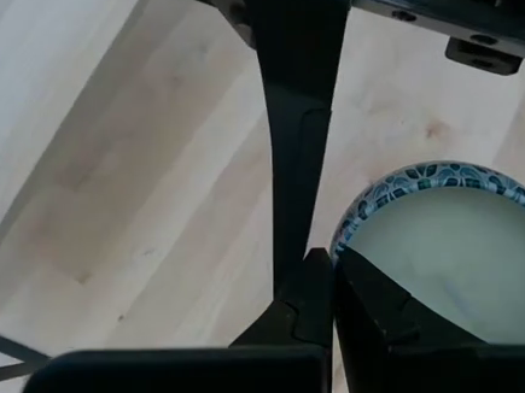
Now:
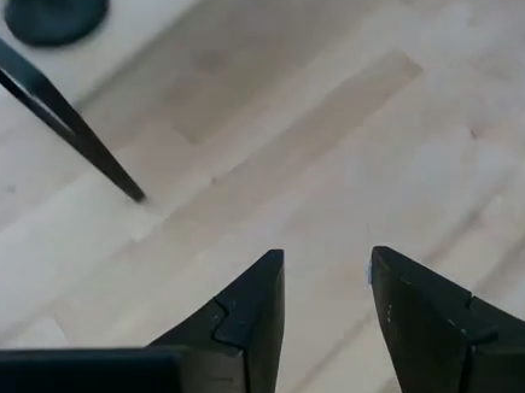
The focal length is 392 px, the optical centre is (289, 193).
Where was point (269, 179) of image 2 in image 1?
[178, 295]
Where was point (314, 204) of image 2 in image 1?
[232, 308]
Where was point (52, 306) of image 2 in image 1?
out of view
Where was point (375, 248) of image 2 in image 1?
on the gripper
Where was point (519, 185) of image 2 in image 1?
hidden
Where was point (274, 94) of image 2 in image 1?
[157, 195]
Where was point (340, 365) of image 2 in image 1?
out of view
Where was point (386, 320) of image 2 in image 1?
on the gripper
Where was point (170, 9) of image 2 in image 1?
out of view
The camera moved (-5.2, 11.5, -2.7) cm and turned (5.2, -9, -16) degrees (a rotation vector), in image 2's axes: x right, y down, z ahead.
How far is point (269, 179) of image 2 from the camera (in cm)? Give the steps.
In image 1: (178, 295)
Lens distortion: small
Corrected for the turn = (178, 295) rotated by (-5.2, 9, 16) degrees = (212, 303)
Disparity in y = 303 - 179 = 124 px
Pixels from centre = 303 - 193 = 110 px
Depth = (focal length × move down - pixels from centre × move ahead) / disparity = (392 × 11.5 - 110 × (-2.7)) / 124 = (4508 - (-297)) / 124 = 4805 / 124 = 38.8 cm
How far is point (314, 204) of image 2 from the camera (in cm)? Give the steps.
In image 1: (232, 308)
Lens distortion: small
Corrected for the turn = (232, 308) rotated by (-5.2, 9, 16) degrees = (258, 333)
Disparity in y = 333 - 204 = 129 px
Pixels from centre = 333 - 193 = 140 px
Depth = (focal length × move down - pixels from centre × move ahead) / disparity = (392 × 11.5 - 140 × (-2.7)) / 129 = (4508 - (-378)) / 129 = 4886 / 129 = 37.9 cm
